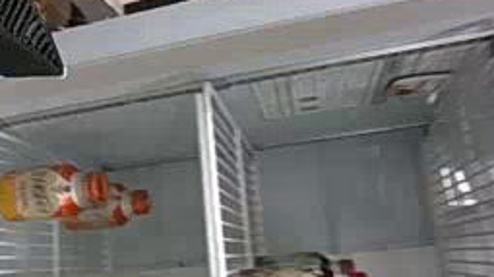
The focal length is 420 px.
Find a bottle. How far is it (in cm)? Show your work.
Location: (41, 194)
Edges: (49, 168), (55, 218)
Apparent size = √((55 − 49)² + (218 − 168)²) = 50 px
Real size ≈ 5.9 cm
Distance from the camera = focal length × real size ÷ apparent size = 420 × 5.9 ÷ 50 = 49.6 cm
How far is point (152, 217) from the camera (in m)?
0.776
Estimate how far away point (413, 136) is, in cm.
67.9
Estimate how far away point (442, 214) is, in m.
0.621
